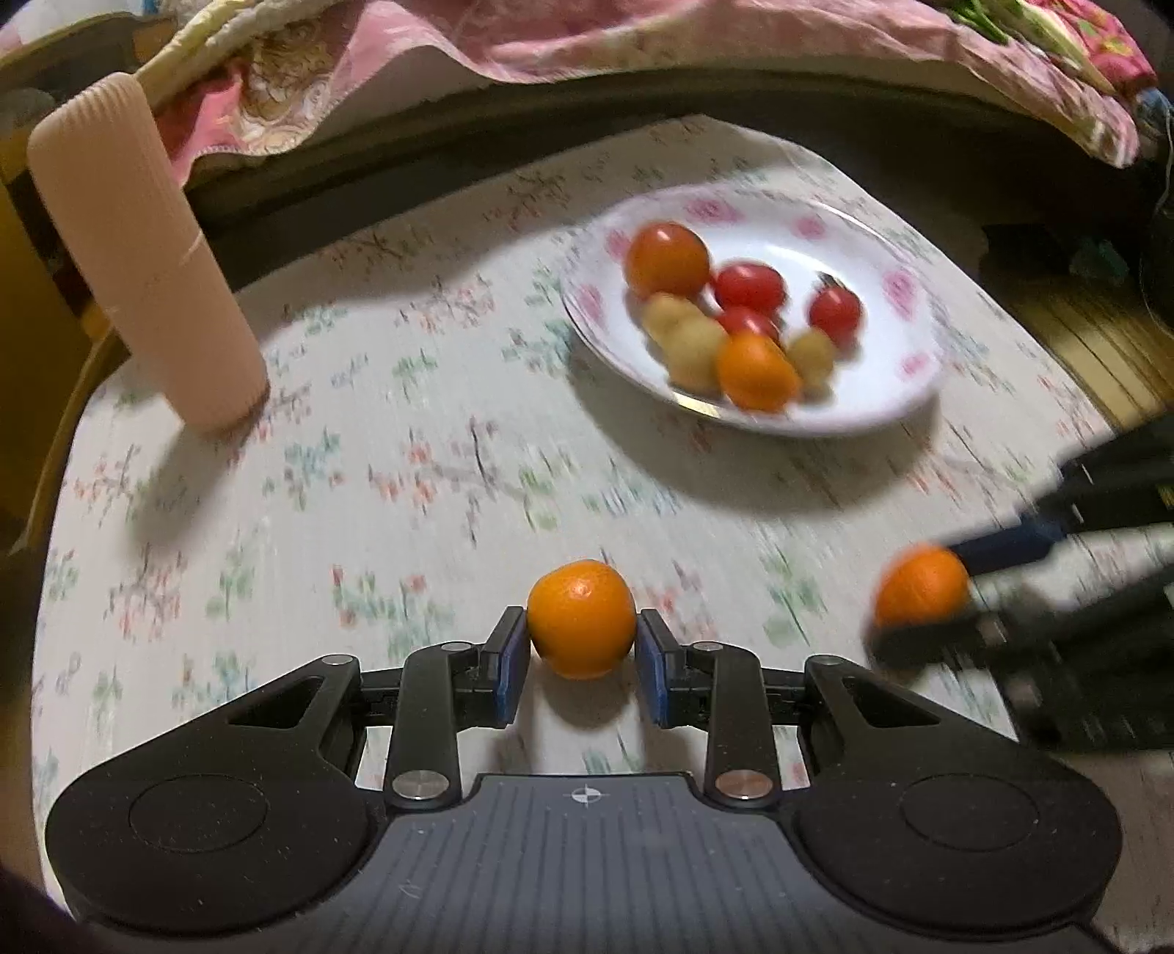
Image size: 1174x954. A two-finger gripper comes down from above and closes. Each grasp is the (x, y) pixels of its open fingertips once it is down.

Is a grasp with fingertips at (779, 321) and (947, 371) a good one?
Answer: Yes

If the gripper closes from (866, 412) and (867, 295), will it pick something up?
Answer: No

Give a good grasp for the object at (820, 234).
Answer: [[689, 472], [743, 360]]

